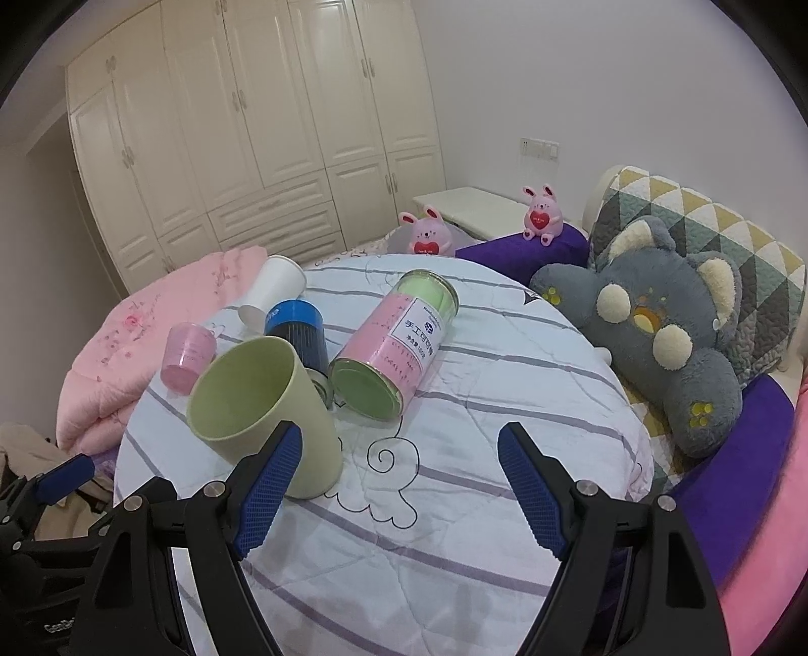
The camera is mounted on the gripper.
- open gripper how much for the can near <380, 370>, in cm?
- 6 centimeters
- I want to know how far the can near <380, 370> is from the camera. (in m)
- 0.21 meters
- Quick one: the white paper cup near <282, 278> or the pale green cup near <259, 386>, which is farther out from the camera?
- The white paper cup
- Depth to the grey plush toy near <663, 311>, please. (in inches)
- 18 inches
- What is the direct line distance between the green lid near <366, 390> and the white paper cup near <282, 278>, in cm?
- 23 centimeters
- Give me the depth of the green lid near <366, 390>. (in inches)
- 9 inches
